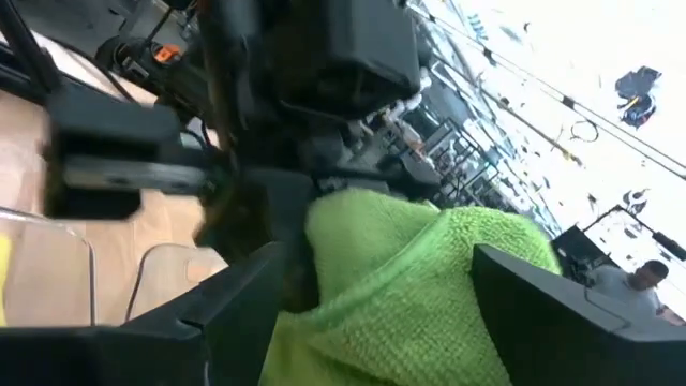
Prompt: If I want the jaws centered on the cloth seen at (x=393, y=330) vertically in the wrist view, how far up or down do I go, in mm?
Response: down by 13 mm

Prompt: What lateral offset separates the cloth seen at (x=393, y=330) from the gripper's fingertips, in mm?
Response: right by 3 mm

